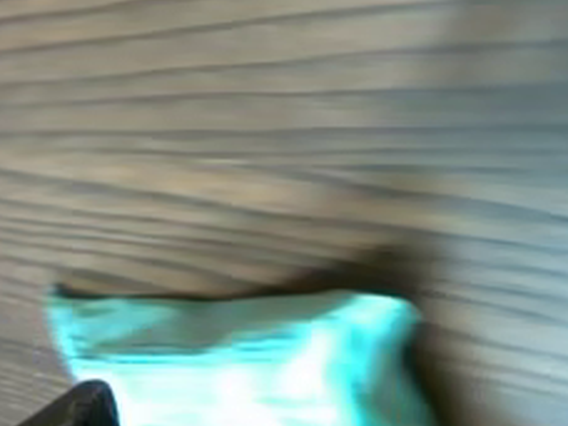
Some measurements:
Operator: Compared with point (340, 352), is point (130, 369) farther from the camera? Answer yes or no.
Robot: yes
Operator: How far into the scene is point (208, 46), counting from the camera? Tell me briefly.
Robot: Point (208, 46) appears at a camera distance of 0.177 m.
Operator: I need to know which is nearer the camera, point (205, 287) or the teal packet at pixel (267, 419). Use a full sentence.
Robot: Checking point (205, 287) against the teal packet at pixel (267, 419), the one with less depth is the teal packet at pixel (267, 419).
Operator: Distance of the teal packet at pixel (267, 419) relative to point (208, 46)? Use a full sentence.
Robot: The distance of point (208, 46) from the teal packet at pixel (267, 419) is about 0.084 m.
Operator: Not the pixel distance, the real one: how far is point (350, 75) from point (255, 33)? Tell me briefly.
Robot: The estimated distance from point (255, 33) to point (350, 75) is 0.023 m.
